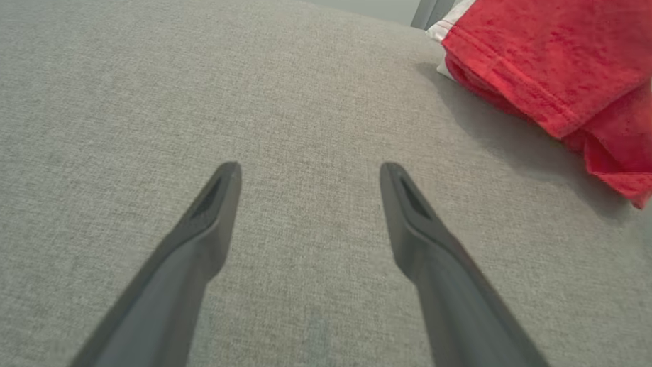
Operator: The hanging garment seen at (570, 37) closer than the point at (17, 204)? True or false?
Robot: False.
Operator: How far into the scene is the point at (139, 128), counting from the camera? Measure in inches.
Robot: 7.6 inches from the camera.
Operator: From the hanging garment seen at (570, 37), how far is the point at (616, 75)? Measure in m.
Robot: Around 0.036 metres, point to point.
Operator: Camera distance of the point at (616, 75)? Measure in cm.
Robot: Roughly 19.9 centimetres from the viewpoint.
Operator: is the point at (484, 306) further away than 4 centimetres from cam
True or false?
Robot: True.
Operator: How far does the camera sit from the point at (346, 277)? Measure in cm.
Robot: I'd estimate 16.9 centimetres.
